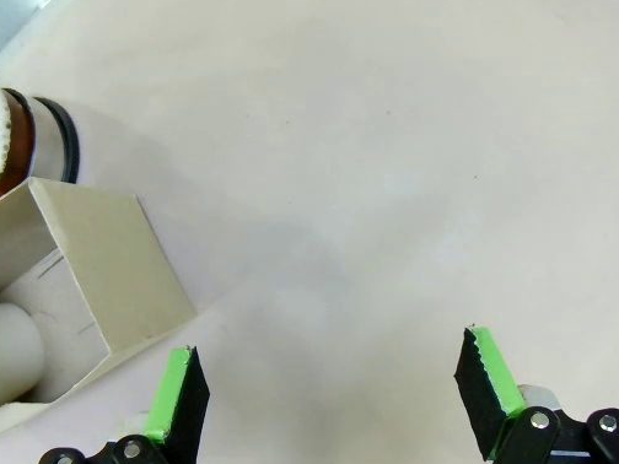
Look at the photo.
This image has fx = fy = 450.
**Question:** Is point (160, 206) less than 6 inches away from where the picture was taken? (Y/N)
**Answer:** N

**Question:** Estimate the camera's range to point (442, 81). (in inches)
**Answer:** 9.4 inches or so.

**Question:** Check: point (240, 386) nearer than 20 inches to camera? (Y/N)
**Answer:** Y

**Question:** Check: point (202, 232) nearer than 5 inches to camera? (Y/N)
**Answer:** N

**Question:** depth of point (547, 228)
(in inches)
**Answer:** I'd estimate 8.8 inches.

**Question:** distance camera point (389, 16)
(in inches)
**Answer:** 9.6 inches from the camera.

**Question:** Tell me how far into the scene point (210, 431) sits, measured from the camera. (in inches)
**Answer:** Its depth is about 9.5 inches.

